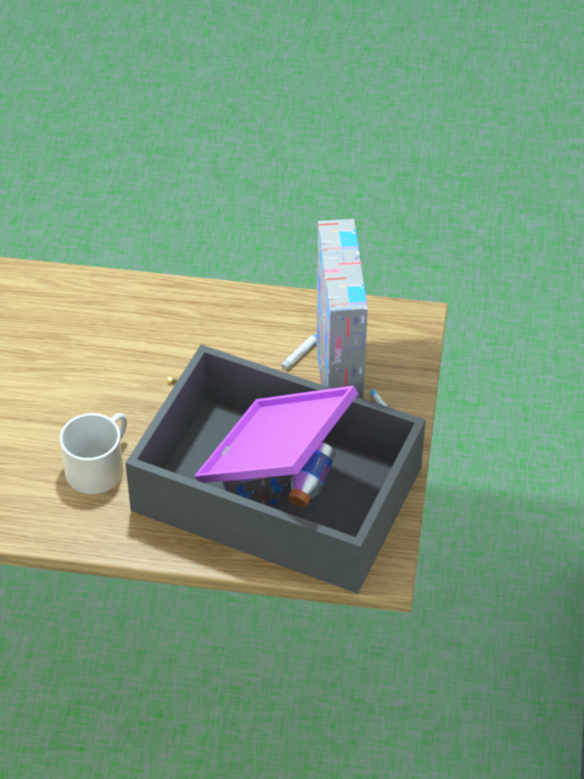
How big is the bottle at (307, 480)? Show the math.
Real size ≈ 10.3 cm
Edges: (290, 501), (334, 451)
Size in pixels = √((334 - 290)² + (501 - 451)²) = 67 px
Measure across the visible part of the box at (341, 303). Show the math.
Real size ≈ 25.9 cm
Edges: (340, 387), (343, 219)
Size in pixels = √((343 - 340)² + (387 - 219)²) = 168 px
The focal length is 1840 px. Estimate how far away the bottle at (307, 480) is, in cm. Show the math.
Depth = focal length · real size / size in pixels = 1840 · 10.3 / 67 = 282.9 cm
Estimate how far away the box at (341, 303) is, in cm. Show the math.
Depth = focal length · real size / size in pixels = 1840 · 25.9 / 168 = 283.7 cm
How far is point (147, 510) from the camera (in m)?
2.821
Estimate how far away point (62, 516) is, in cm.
283.6
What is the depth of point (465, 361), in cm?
397.5
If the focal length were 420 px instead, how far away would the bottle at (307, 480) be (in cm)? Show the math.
Depth = focal length · real size / size in pixels = 420 · 10.3 / 67 = 64.6 cm
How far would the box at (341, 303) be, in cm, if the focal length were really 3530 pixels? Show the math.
Depth = focal length · real size / size in pixels = 3530 · 25.9 / 168 = 544.2 cm
